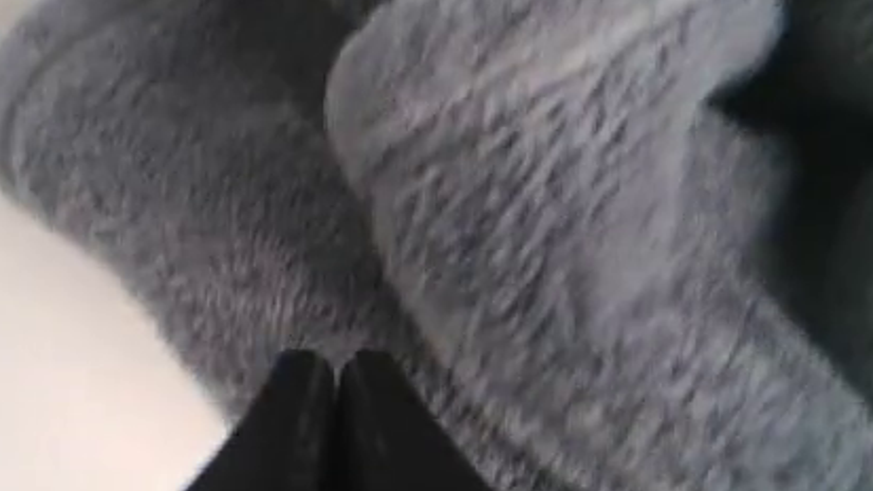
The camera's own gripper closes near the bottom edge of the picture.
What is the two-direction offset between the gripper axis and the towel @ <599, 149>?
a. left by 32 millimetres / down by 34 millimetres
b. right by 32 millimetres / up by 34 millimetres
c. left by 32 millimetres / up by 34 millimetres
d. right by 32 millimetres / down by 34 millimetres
b. right by 32 millimetres / up by 34 millimetres
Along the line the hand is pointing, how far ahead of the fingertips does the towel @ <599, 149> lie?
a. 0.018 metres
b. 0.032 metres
a. 0.018 metres
